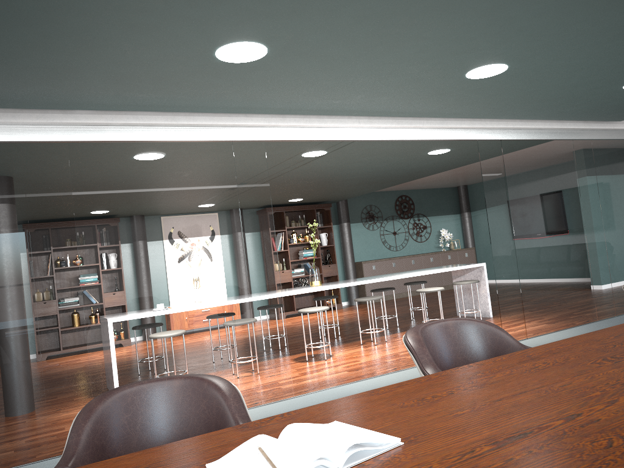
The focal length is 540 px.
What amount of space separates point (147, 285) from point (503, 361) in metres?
2.44

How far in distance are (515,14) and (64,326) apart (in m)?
2.88

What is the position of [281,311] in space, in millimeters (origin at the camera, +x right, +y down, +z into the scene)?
(-212, 536, 3731)

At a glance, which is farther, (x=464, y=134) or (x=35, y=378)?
(x=464, y=134)

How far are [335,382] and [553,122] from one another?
10.3 ft

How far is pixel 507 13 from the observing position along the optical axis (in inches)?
97.2

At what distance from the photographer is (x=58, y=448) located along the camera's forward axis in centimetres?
303

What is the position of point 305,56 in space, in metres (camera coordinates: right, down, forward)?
(-0.03, -0.89, 2.70)

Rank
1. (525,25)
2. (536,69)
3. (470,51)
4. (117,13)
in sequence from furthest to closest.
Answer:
(536,69)
(470,51)
(525,25)
(117,13)

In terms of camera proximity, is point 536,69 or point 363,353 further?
point 363,353

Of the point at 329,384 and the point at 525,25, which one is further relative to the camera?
the point at 329,384

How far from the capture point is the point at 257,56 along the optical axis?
8.54 ft

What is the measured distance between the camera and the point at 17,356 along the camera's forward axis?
297cm

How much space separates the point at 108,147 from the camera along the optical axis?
10.8ft

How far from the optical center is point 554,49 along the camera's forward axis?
3030 millimetres

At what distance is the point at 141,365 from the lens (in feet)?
10.7

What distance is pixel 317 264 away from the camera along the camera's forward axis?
10.1 m

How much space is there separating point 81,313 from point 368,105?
2.28 metres

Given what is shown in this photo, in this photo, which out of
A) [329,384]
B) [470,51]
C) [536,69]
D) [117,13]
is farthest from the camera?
[329,384]

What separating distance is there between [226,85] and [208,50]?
51cm

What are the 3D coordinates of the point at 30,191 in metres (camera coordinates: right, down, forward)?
(-1.60, -0.24, 3.08)

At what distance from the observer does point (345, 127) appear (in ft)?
13.3

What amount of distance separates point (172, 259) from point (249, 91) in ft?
3.77
